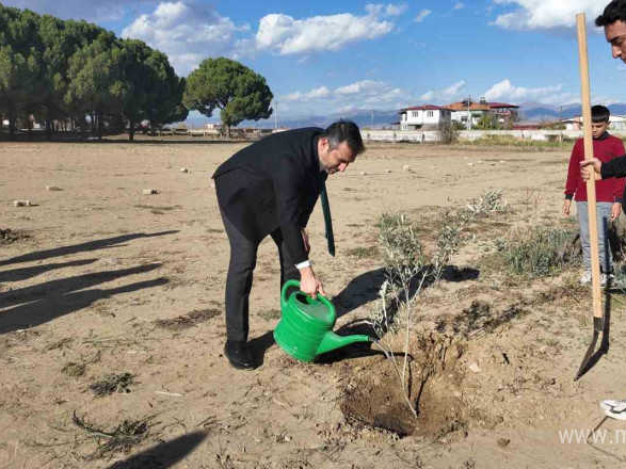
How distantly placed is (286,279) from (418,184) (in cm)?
1049

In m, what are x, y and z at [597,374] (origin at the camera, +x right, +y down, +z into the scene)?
(1.90, 0.94, 3.30)

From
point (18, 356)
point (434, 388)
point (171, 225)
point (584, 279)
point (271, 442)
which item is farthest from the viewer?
point (171, 225)

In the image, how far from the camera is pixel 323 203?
155 inches

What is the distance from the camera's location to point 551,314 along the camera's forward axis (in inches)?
171

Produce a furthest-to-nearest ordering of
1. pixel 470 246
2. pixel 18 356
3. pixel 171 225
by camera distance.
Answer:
pixel 171 225 > pixel 470 246 > pixel 18 356

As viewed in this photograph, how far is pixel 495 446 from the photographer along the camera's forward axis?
267 cm

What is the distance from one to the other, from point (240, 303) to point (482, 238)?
468 centimetres

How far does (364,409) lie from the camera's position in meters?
3.16

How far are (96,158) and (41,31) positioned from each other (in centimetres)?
2477

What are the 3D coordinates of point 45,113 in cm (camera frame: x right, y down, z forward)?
(-1884, -860, 3978)

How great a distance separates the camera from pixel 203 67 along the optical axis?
2593 inches

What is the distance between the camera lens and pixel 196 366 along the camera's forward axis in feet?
12.3

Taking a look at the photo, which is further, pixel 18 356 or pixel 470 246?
pixel 470 246

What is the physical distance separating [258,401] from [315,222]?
19.7 ft

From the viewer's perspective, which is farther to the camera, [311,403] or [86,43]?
[86,43]

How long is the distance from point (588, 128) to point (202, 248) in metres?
5.17

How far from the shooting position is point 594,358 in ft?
11.6

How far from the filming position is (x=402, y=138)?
50629 millimetres

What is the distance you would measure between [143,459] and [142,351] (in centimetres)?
136

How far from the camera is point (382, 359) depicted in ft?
12.0

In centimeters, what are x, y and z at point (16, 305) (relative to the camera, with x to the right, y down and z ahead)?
(-258, 62, 494)

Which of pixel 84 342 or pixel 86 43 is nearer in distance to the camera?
pixel 84 342
